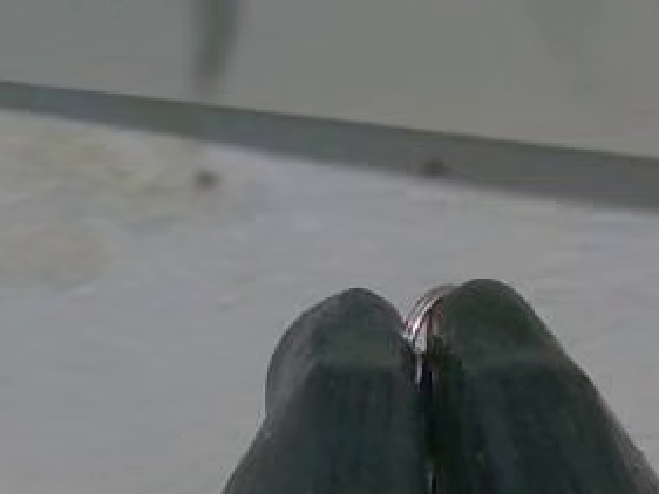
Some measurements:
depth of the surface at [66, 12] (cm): 19.7
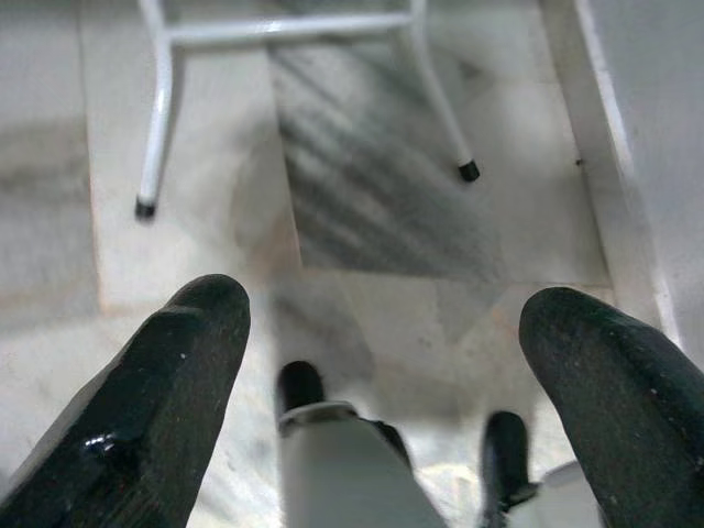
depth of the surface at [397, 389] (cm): 66.4
